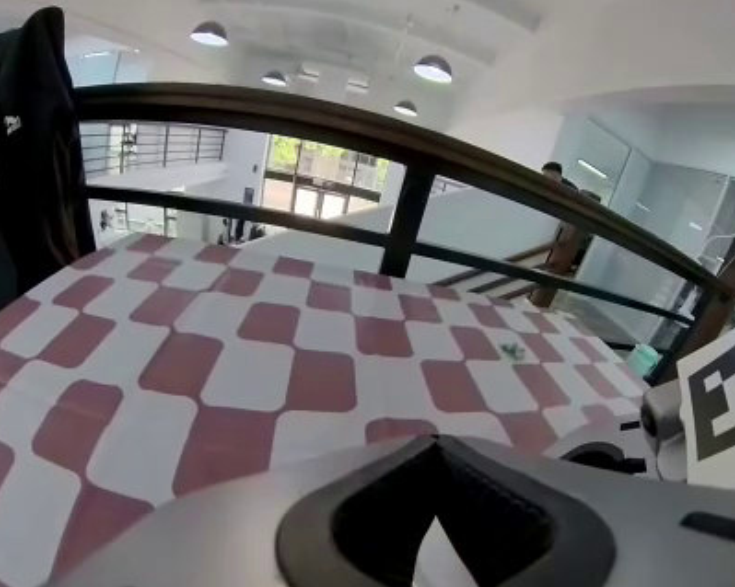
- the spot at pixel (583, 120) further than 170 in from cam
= no
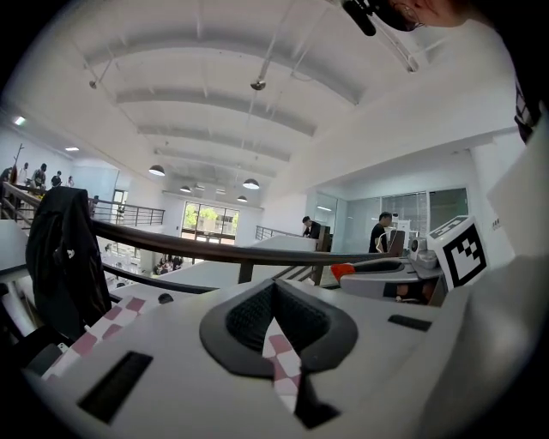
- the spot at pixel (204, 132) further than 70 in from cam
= yes
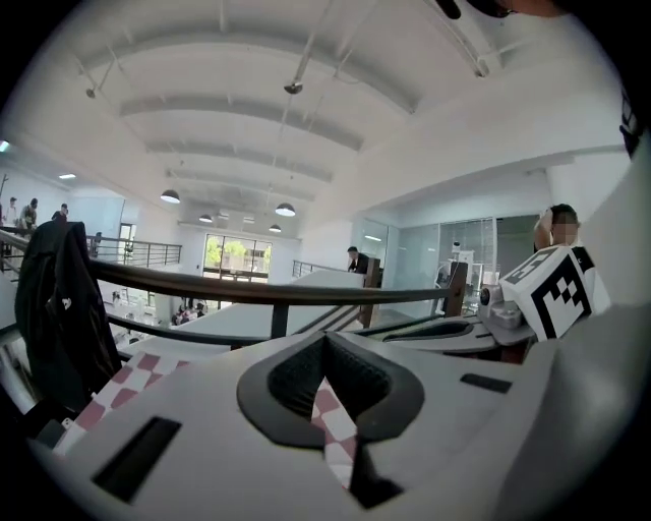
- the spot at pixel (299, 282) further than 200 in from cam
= no
